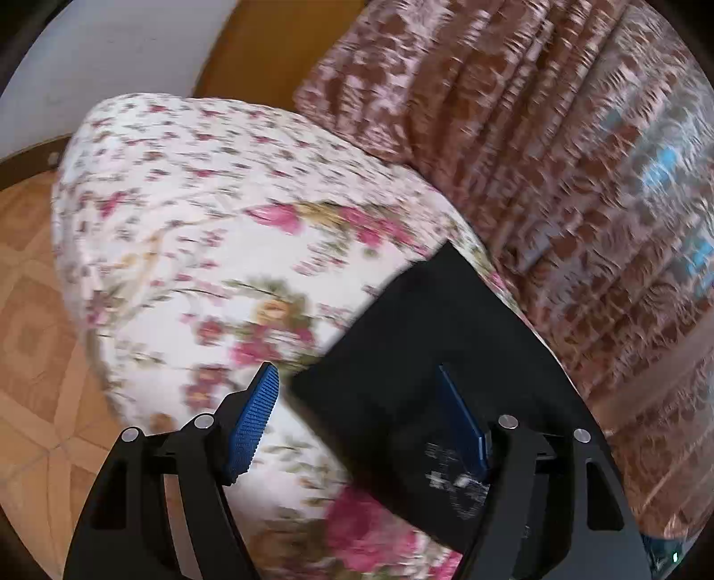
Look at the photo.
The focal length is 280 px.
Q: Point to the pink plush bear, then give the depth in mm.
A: I can't see the pink plush bear here.
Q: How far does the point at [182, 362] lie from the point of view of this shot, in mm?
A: 123 mm.
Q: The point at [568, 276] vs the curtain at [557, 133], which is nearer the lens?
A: The curtain at [557, 133].
